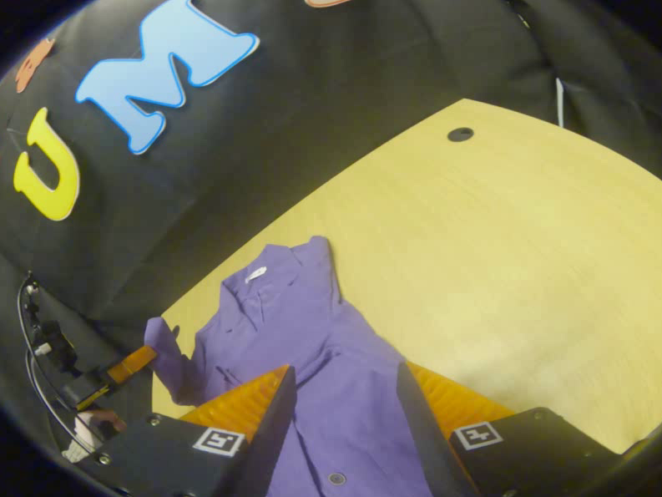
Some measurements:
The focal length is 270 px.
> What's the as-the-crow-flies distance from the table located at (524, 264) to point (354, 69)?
500 millimeters
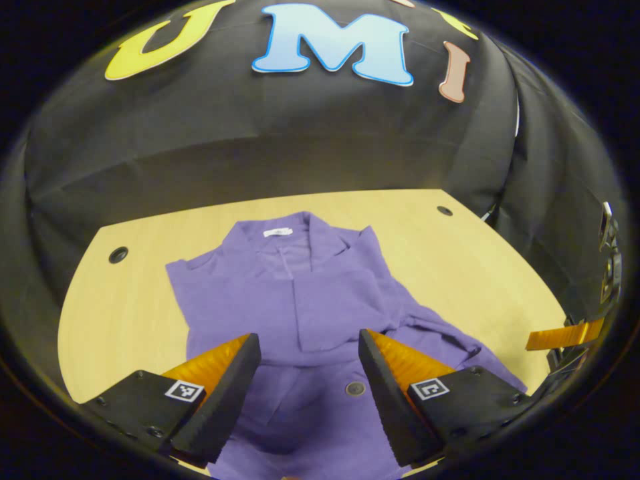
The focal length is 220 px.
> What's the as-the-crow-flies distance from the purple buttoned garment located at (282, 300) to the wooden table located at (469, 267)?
385 millimeters
